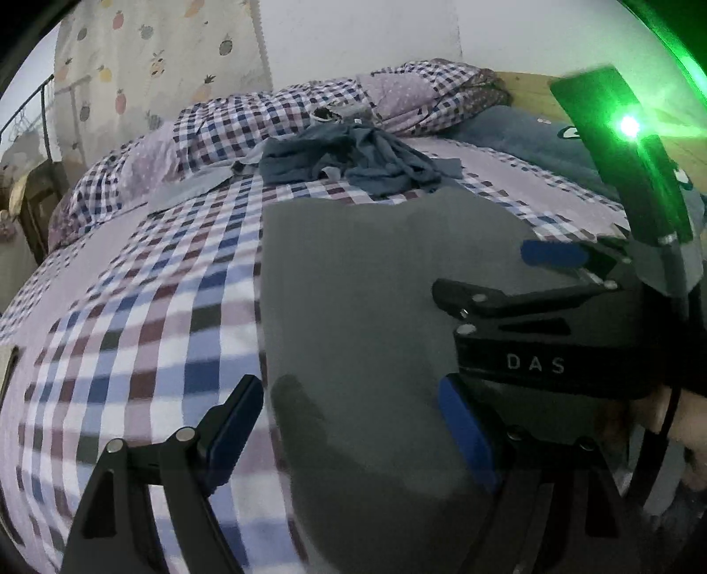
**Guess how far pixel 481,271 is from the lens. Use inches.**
6.5 inches.

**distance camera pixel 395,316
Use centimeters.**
14.8 centimeters.

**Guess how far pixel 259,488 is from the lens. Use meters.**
0.098 meters.

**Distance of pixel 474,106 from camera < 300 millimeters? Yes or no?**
No.

